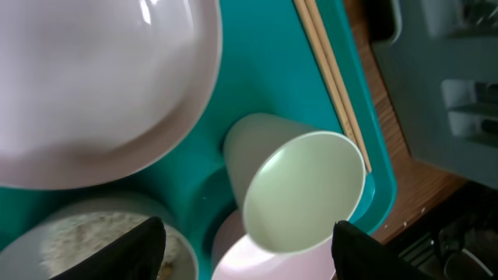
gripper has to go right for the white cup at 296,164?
Yes.
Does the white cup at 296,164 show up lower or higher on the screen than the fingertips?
Higher.
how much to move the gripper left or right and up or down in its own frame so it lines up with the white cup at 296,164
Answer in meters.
Right by 0.037 meters, down by 0.029 meters.
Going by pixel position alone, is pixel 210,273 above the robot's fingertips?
No.
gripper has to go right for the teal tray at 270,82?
Yes.
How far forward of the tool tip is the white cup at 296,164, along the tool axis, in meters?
0.095 meters.
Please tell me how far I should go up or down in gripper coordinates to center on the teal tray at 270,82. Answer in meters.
Up by 0.025 meters.
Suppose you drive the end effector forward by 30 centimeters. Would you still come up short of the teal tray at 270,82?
No.
